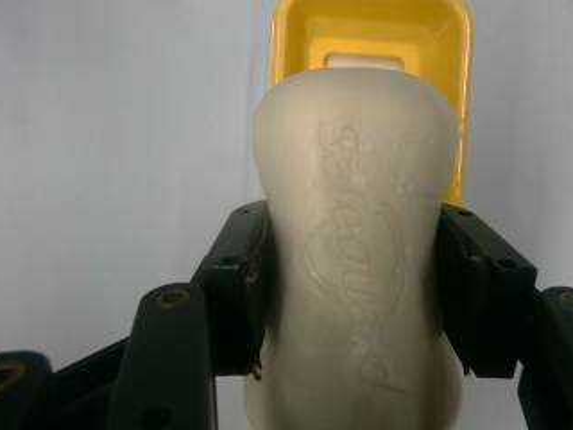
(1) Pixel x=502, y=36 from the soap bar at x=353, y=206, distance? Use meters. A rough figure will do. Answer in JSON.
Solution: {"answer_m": 0.20}
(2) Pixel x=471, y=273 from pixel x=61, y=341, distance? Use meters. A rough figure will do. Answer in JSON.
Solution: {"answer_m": 0.23}
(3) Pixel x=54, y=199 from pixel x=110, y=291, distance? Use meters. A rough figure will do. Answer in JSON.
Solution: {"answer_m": 0.06}
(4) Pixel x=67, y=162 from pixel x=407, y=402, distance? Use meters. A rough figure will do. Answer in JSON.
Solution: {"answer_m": 0.21}
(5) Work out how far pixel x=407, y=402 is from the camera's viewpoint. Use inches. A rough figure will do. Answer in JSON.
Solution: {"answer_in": 3}
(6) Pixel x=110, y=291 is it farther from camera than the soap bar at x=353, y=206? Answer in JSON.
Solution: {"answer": true}
